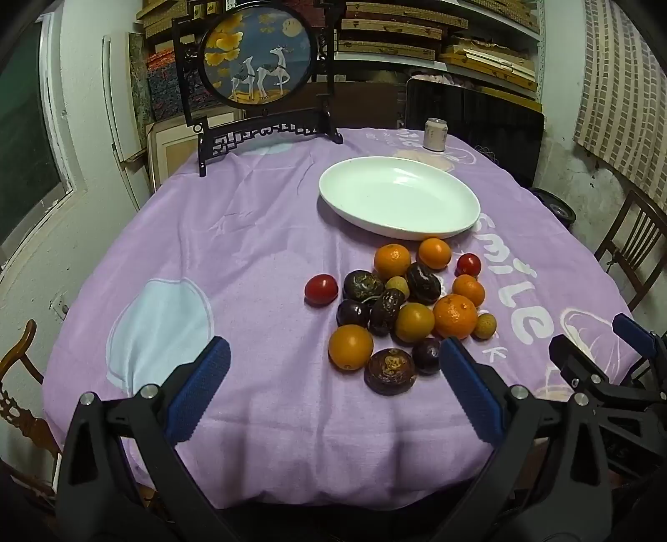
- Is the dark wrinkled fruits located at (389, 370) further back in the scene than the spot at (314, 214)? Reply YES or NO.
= NO
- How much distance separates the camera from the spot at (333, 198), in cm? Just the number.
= 37.8
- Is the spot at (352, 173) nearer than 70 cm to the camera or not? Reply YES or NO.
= YES
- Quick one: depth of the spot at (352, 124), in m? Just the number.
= 1.217
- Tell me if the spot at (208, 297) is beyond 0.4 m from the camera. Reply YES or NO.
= NO
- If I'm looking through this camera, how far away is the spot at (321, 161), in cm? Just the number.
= 53.6
